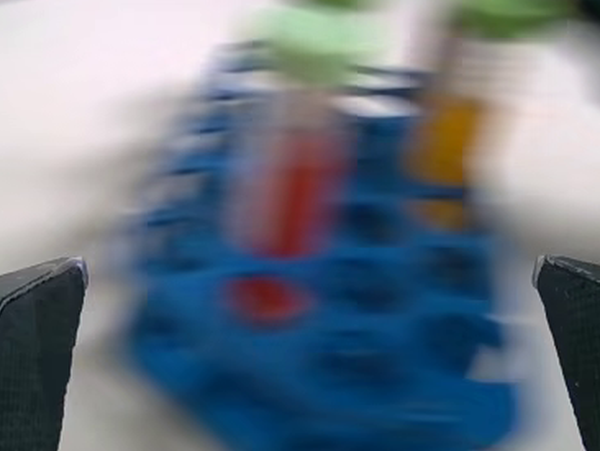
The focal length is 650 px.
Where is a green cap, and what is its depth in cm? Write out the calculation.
Position in the image: (315, 45)
Edge pixels: (264, 41), (370, 51)
Apparent span = √((370 - 264)² + (51 - 41)²) = 106 px
True span ≈ 3.3 cm
Depth = focal length × true span / apparent span = 650 × 3.3 / 106 = 20.2 cm
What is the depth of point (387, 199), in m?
0.263
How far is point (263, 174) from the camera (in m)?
0.212
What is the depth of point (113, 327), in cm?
23.6
